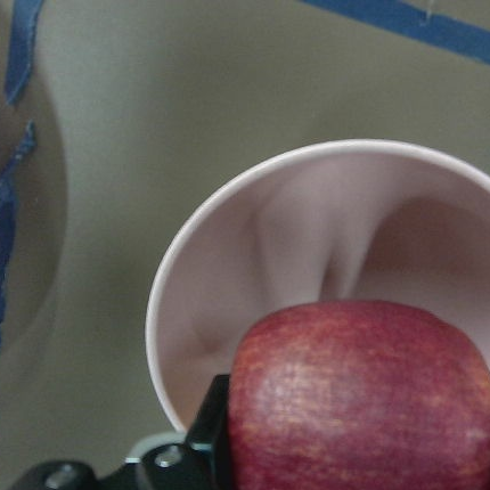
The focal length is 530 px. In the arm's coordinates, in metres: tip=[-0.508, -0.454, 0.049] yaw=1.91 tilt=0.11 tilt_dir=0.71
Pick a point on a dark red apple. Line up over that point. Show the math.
Dark red apple: pixel (361, 422)
Spot straight below the gripper: (358, 400)
Gap right in the image ≈ -0.002 m
Gap up in the image ≈ 0.018 m (as if seen from straight overhead; perspective puts the point's pixel below the landing spot)
Image right, in the arm's axes = (cos(yaw), sin(yaw)) = (cos(1.91), sin(1.91)) = (-0.333, 0.943)
Image up, in the arm's axes = (-sin(yaw), cos(yaw)) = (-0.943, -0.333)
Move = gap right × image right + gap up × image up = -0.002 × (-0.333, 0.943) + 0.018 × (-0.943, -0.333) = (-0.016, -0.008) m
Goal = tip + move = (-0.508, -0.454) + (-0.016, -0.008) = (-0.524, -0.462) m
Distance to move = √((-0.016)² + (-0.008)²) = 0.018 m
Already lined up (within 0.02 m)? 0.018 < 0.02, so yes
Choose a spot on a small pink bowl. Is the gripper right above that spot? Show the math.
Small pink bowl: pixel (288, 228)
Spot straight below the gripper: (358, 400)
Gap right in the image ≈ -0.020 m
Gap up in the image ≈ 0.041 m
Image right, in the arm's axes = (cos(yaw), sin(yaw)) = (cos(1.91), sin(1.91)) = (-0.333, 0.943)
Image up, in the arm's axes = (-sin(yaw), cos(yaw)) = (-0.943, -0.333)
Move = gap right × image right + gap up × image up = -0.020 × (-0.333, 0.943) + 0.041 × (-0.943, -0.333) = (-0.032, -0.033) m
Goal = tip + move = (-0.508, -0.454) + (-0.032, -0.033) = (-0.540, -0.487) m
Distance to move = √((-0.032)² + (-0.033)²) = 0.046 m
Lined up (within 0.02 m)? 0.046 ≥ 0.02, so no
